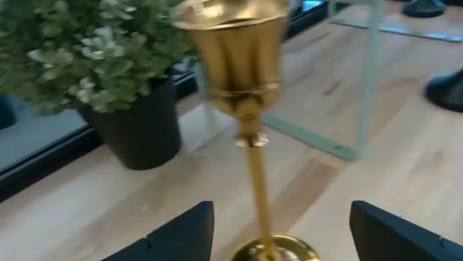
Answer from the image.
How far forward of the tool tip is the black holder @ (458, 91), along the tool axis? roughly 215mm
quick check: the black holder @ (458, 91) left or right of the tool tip right
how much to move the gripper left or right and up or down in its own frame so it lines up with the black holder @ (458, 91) 200mm to the right, 25mm up
